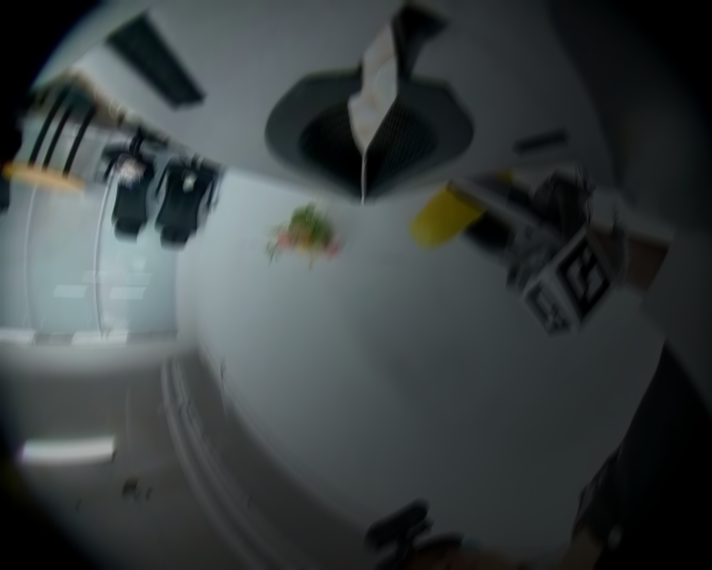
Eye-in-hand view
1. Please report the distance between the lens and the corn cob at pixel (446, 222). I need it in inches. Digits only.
5.9
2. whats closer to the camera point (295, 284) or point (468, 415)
point (468, 415)
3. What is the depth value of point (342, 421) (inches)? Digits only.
18.2
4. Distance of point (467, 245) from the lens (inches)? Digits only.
12.2
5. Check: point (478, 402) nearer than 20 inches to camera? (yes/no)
yes
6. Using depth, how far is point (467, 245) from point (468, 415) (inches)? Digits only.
15.1
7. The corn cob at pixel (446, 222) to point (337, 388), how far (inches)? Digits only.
20.8
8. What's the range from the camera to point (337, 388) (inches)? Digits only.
18.8
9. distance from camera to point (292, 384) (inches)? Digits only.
23.4
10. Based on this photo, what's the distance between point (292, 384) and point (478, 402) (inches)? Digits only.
24.7
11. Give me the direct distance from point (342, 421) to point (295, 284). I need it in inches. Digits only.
19.7
